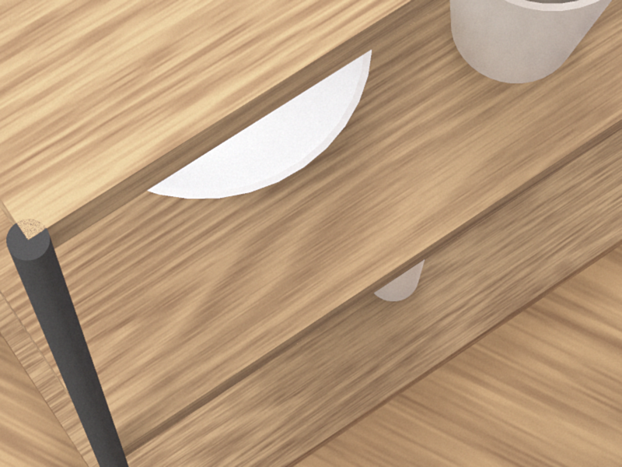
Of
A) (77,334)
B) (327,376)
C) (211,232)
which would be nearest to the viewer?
(77,334)

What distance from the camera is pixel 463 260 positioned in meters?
1.07

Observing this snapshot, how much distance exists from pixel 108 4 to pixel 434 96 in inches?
12.49

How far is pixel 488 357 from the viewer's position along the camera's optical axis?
1.07 metres

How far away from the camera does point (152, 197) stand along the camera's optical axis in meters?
0.78

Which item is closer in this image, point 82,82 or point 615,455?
point 82,82

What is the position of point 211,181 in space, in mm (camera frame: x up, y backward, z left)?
(21, -759, 41)

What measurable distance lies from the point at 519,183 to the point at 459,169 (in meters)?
0.03

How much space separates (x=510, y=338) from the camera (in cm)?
107.4

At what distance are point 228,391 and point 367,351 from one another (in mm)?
82

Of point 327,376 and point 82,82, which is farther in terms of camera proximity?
point 327,376

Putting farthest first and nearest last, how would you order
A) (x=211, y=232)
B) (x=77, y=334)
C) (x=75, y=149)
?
(x=211, y=232) > (x=77, y=334) > (x=75, y=149)

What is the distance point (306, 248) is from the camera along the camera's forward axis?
2.536 ft

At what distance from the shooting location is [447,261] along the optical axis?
1.07 metres

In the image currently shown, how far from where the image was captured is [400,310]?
1.06 meters

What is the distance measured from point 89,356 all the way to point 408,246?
21.8 centimetres

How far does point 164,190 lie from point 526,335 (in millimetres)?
394

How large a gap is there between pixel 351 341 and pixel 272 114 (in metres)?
0.29

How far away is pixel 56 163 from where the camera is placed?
483 mm

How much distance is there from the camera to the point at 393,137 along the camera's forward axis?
2.590ft

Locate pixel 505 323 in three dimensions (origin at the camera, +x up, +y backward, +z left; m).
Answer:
(-0.052, -1.076, -0.113)

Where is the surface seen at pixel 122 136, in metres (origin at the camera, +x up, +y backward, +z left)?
(0.025, -0.486, 0.049)
